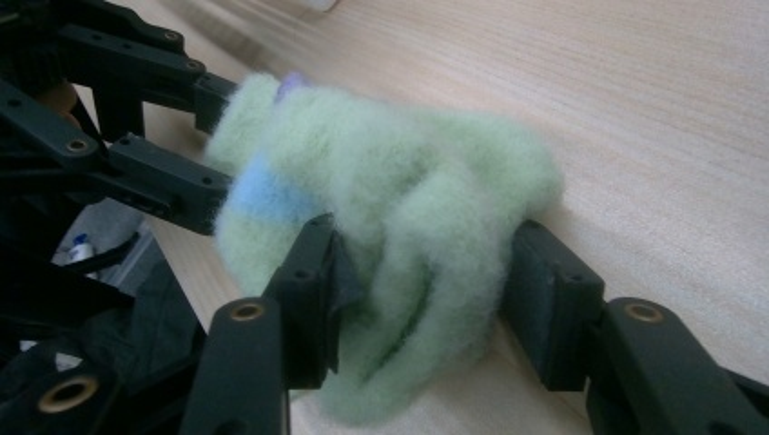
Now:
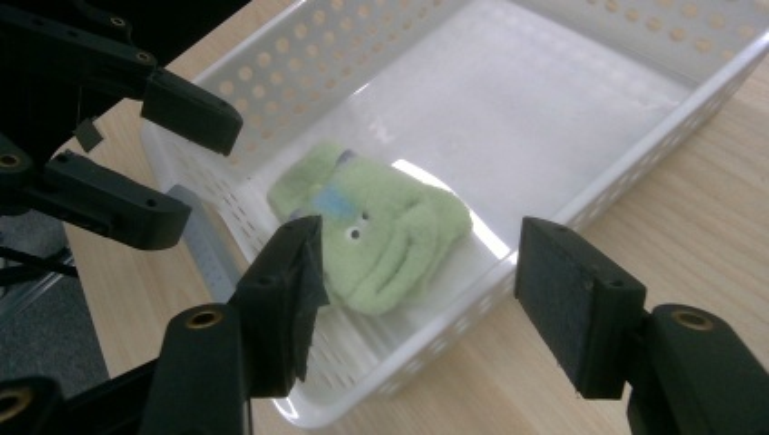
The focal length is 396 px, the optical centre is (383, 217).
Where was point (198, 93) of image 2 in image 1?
moved
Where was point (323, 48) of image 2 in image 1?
out of view
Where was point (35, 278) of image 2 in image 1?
[120, 260]
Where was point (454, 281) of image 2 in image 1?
out of view
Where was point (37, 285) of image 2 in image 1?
[122, 266]
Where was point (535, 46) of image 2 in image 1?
out of view
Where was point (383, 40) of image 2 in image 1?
out of view
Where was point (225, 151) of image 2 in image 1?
out of view
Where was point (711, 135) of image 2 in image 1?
out of view
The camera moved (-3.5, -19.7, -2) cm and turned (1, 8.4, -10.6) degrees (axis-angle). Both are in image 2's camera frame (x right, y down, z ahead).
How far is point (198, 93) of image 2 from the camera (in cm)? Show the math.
Same point in image 1: it moved, so can't triangulate
Depth by eye ≈ 17.2 cm
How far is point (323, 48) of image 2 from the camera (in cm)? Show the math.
Same point in image 1: out of view, so can't triangulate
Depth by eye ≈ 26.9 cm
